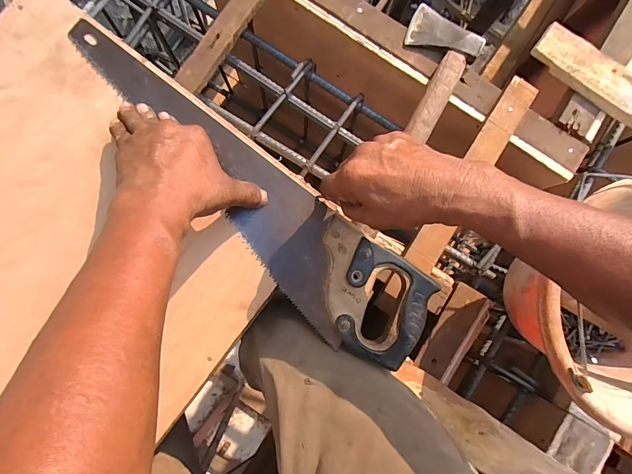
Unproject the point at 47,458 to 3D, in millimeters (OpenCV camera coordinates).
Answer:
(-107, 89, 145)

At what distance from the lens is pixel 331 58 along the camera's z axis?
0.562 m

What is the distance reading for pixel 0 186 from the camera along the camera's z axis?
1.239 ft

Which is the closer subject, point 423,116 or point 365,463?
point 365,463

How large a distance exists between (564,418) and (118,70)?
66.9 cm

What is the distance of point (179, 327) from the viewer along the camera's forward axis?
0.395m

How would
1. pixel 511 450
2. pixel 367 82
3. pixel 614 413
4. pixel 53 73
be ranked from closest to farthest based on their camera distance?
1. pixel 614 413
2. pixel 53 73
3. pixel 511 450
4. pixel 367 82

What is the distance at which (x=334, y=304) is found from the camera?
39.6 centimetres

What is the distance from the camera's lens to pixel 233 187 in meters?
0.352

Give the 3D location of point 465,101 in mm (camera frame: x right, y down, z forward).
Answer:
(201, -181, 486)

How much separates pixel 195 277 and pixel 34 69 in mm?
276

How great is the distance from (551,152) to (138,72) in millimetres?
521

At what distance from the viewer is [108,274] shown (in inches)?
8.63

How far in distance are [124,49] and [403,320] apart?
418 mm

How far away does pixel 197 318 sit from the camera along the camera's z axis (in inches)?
15.61

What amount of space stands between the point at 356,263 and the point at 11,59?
42.2cm

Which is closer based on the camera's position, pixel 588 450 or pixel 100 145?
pixel 100 145

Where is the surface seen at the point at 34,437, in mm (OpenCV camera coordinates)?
(-116, 83, 150)

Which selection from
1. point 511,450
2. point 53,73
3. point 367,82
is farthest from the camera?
point 367,82

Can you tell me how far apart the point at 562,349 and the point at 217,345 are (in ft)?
1.136

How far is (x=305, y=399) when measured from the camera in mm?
381

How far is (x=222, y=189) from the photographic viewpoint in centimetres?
33.2

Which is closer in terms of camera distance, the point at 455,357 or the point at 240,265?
the point at 240,265
